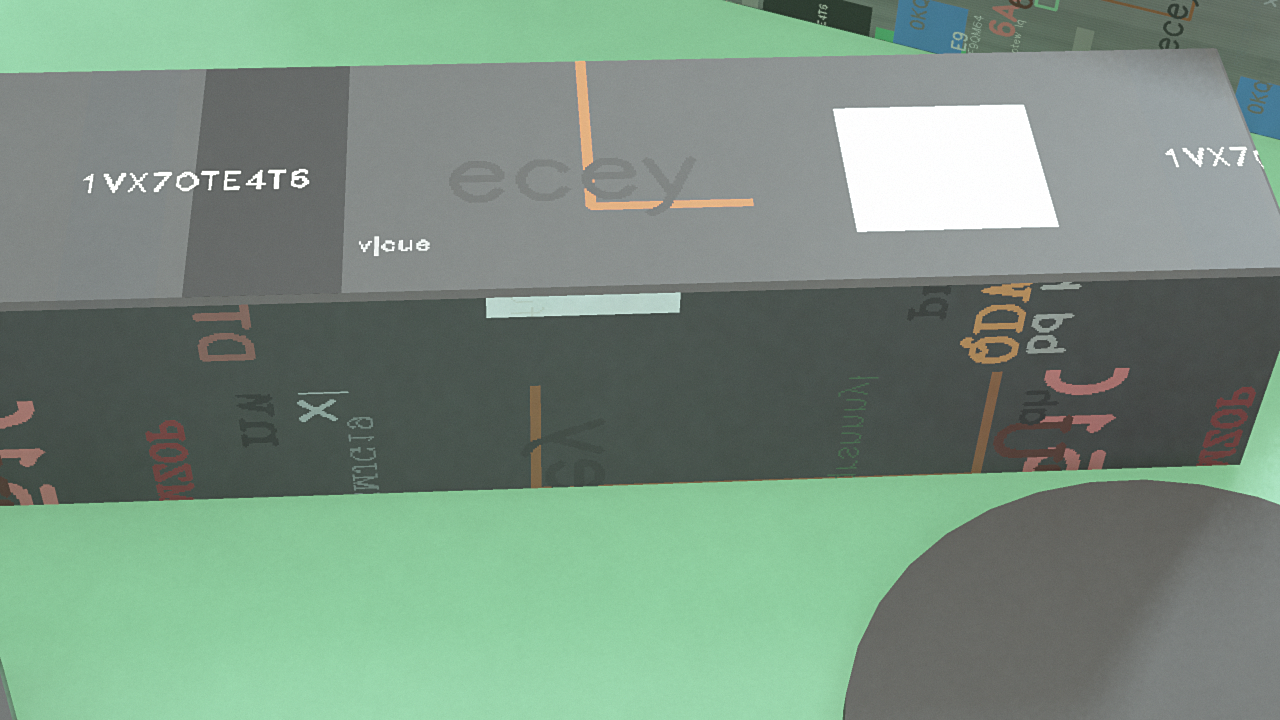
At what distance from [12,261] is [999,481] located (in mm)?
137

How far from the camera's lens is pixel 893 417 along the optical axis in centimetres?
29.8

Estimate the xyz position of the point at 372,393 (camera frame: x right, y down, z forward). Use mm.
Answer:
(-35, 4, 288)

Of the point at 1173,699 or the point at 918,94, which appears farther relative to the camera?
the point at 918,94

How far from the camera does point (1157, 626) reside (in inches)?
11.28

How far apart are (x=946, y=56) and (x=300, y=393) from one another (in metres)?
0.103

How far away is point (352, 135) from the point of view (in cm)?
29.6

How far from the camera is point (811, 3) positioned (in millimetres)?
375

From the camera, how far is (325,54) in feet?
1.212

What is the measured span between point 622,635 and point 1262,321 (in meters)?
0.094

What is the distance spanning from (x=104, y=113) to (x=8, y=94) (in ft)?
0.046

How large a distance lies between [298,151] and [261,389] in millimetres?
33

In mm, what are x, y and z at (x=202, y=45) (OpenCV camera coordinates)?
(-74, -53, 370)

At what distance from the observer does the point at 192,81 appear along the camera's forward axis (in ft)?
0.993

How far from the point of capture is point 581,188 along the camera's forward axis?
29.0cm

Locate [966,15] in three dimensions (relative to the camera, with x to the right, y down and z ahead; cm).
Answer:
(5.4, -5.8, 36.5)

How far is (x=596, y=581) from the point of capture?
11.58 inches

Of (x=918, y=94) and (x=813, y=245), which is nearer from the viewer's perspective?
(x=813, y=245)

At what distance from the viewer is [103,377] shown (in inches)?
11.11

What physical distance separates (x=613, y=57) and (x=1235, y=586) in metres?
0.141
